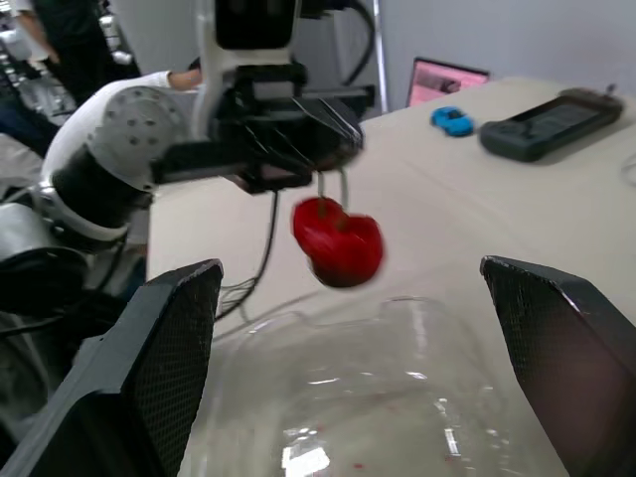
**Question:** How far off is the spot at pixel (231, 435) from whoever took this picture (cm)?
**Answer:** 28.1

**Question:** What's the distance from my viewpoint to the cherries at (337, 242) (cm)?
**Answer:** 13.5

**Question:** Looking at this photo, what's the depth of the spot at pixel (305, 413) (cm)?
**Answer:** 28.1

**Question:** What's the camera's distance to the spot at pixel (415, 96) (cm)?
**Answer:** 108.9

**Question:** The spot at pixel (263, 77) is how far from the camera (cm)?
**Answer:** 18.8

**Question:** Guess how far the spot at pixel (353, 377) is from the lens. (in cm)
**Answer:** 29.2

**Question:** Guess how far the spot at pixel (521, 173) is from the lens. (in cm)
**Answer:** 48.3

